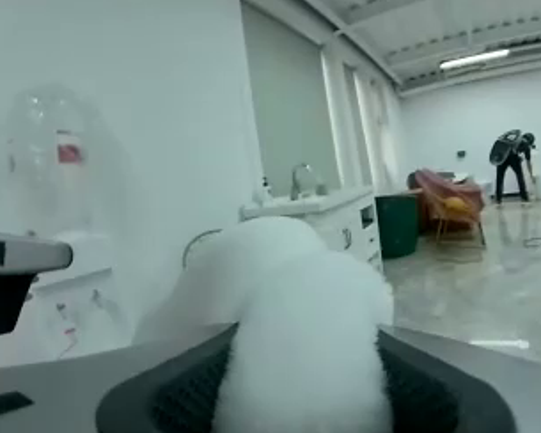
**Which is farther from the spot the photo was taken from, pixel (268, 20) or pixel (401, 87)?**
pixel (401, 87)

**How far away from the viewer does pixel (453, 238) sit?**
approximately 2.61 meters

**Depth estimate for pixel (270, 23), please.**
approximately 2.09 meters

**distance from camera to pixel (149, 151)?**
approximately 1.16 meters

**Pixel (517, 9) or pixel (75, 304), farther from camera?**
pixel (517, 9)

